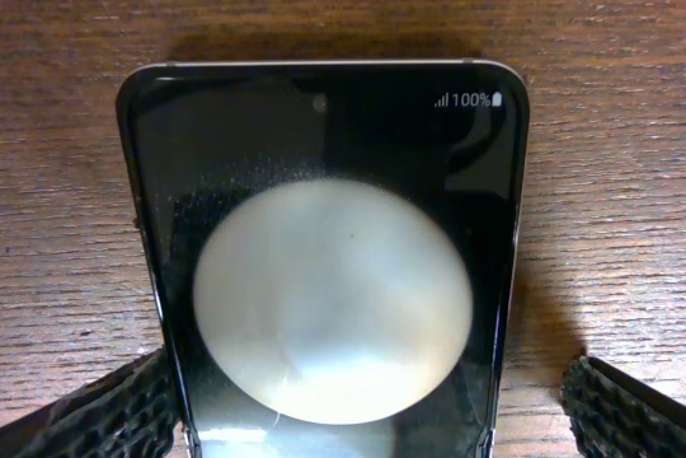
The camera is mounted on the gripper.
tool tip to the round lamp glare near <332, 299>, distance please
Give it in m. 0.029 m
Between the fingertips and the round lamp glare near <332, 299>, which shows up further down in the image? the fingertips
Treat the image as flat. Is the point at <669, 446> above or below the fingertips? below
